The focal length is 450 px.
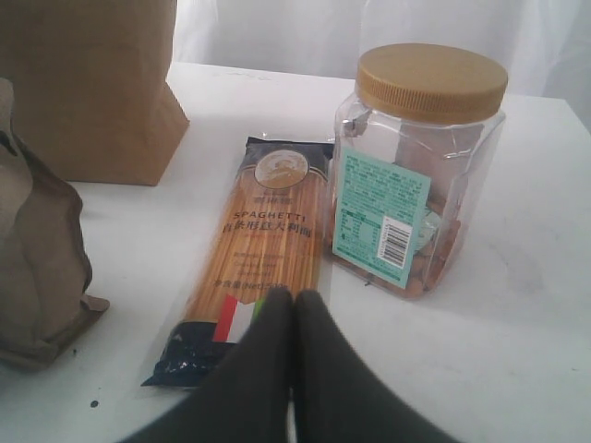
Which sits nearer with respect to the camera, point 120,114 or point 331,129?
point 120,114

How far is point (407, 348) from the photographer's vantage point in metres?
0.310

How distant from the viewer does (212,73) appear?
2.419 feet

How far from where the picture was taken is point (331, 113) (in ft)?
2.039

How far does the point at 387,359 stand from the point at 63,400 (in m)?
0.201

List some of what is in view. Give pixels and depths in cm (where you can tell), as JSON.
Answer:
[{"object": "gold-lidded clear jar", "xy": [420, 185]}, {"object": "spaghetti packet", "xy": [262, 269], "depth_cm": 32.9}]

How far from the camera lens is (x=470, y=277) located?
0.367 m

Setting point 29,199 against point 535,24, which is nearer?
point 29,199

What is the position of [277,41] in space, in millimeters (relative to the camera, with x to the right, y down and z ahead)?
(-28, -273, 777)

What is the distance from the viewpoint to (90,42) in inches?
14.23

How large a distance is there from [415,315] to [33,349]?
25.2 centimetres

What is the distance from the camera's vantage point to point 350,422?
2.53 inches

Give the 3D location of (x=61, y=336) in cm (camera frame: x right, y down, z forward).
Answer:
(-14.8, 8.6, 29.3)

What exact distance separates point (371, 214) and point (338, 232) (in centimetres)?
4.0

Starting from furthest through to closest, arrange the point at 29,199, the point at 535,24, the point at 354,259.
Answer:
the point at 535,24, the point at 354,259, the point at 29,199

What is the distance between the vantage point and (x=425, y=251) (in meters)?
0.320

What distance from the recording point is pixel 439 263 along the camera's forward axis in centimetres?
34.0
